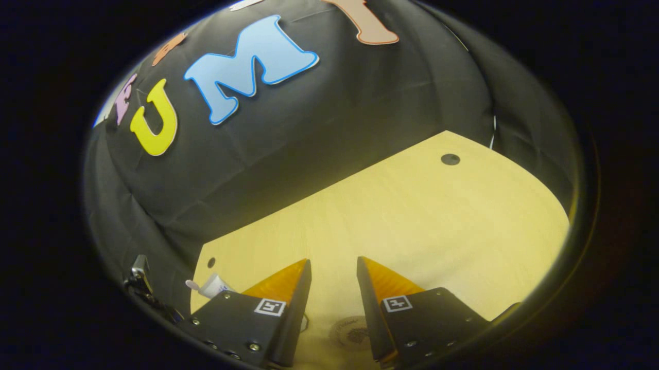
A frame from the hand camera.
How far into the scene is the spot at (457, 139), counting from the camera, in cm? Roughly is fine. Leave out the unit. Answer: 36
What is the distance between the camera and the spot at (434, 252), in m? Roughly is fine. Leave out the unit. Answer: 0.19
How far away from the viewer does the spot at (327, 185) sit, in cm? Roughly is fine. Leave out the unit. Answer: 49
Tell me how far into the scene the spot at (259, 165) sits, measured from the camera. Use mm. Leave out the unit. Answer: 440
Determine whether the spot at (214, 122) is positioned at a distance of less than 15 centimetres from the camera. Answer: No
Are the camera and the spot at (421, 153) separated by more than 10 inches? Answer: Yes
